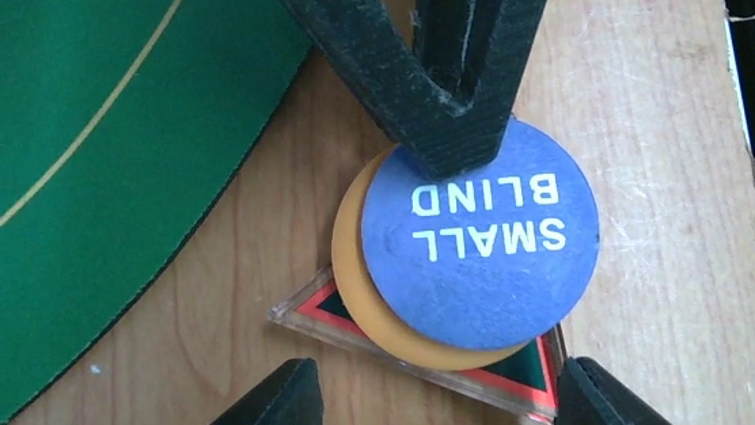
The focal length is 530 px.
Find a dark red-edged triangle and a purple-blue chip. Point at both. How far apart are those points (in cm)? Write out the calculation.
Dark red-edged triangle: pixel (526, 374), depth ≈ 11.1 cm
Purple-blue chip: pixel (481, 257), depth ≈ 10.3 cm
Gap in the image plane ≈ 2.8 cm
Depth gap = 11.1 - 10.3 = 0.8 cm
Straight-line distance = sqrt(gap in the image plane^2 + depth gap^2) = sqrt(2.8^2 + 0.8^2) = 2.9 cm
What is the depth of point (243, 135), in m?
0.125
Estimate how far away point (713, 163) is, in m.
0.125
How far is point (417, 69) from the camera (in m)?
0.085
